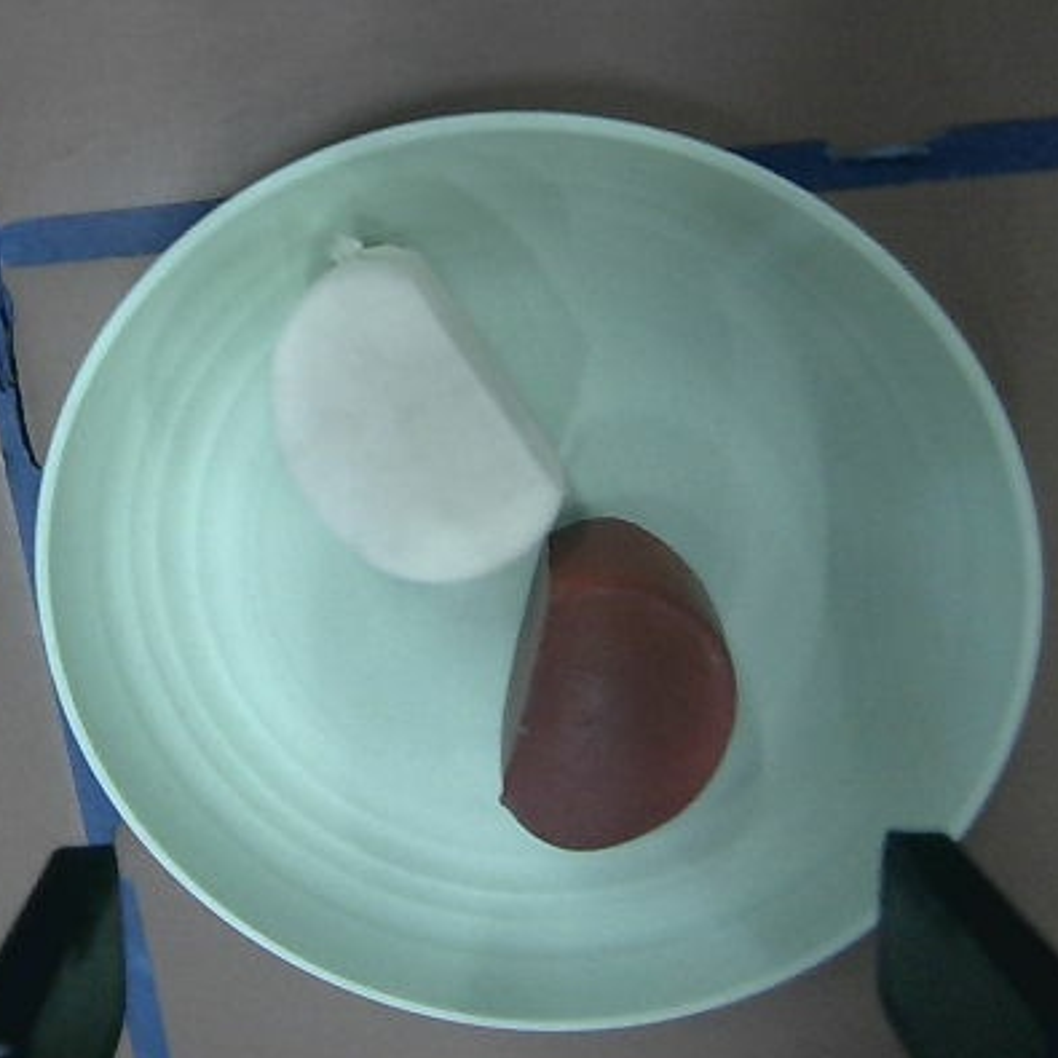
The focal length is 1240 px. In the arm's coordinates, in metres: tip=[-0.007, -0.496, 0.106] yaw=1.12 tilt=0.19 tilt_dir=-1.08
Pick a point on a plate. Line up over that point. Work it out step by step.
Plate: pixel (818, 451)
Going straight down, the gripper lands at: (513, 560)
Error right in the image ~ 0.061 m
Error up in the image ~ 0.025 m
Image right, in the arm's axes = (cos(yaw), sin(yaw)) = (cos(1.12), sin(1.12)) = (0.436, 0.900)
Image up, in the arm's axes = (-sin(yaw), cos(yaw)) = (-0.900, 0.436)
Move = error right * image right + error up * image up = 0.061 * (0.436, 0.900) + 0.025 * (-0.900, 0.436) = (0.004, 0.066) m
Goal = tip + move = (-0.007, -0.496) + (0.004, 0.066) = (-0.003, -0.430) m
Length of the move = sqrt(0.004**2 + 0.066**2) = 0.066 m
Lined up before the move (within 0.02 m)? 0.066 >= 0.02, so no
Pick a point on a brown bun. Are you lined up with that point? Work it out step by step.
Brown bun: pixel (620, 681)
Going straight down, the gripper lands at: (513, 560)
Error right in the image ~ 0.020 m
Error up in the image ~ -0.010 m
Image right, in the arm's axes = (cos(yaw), sin(yaw)) = (cos(1.12), sin(1.12)) = (0.436, 0.900)
Image up, in the arm's axes = (-sin(yaw), cos(yaw)) = (-0.900, 0.436)
Move = error right * image right + error up * image up = 0.020 * (0.436, 0.900) + (-0.010) * (-0.900, 0.436) = (0.018, 0.014) m
Goal = tip + move = (-0.007, -0.496) + (0.018, 0.014) = (0.011, -0.482) m
Length of the move = sqrt(0.018**2 + 0.014**2) = 0.023 m
Lined up (within 0.02 m)? 0.023 >= 0.02, so no
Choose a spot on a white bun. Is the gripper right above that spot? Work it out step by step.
White bun: pixel (408, 445)
Going straight down, the gripper lands at: (513, 560)
Error right in the image ~ -0.020 m
Error up in the image ~ 0.032 m
Image right, in the arm's axes = (cos(yaw), sin(yaw)) = (cos(1.12), sin(1.12)) = (0.436, 0.900)
Image up, in the arm's axes = (-sin(yaw), cos(yaw)) = (-0.900, 0.436)
Move = error right * image right + error up * image up = -0.020 * (0.436, 0.900) + 0.032 * (-0.900, 0.436) = (-0.038, -0.004) m
Goal = tip + move = (-0.007, -0.496) + (-0.038, -0.004) = (-0.045, -0.500) m
Length of the move = sqrt((-0.038)**2 + (-0.004)**2) = 0.038 m
Lined up (within 0.02 m)? 0.038 >= 0.02, so no
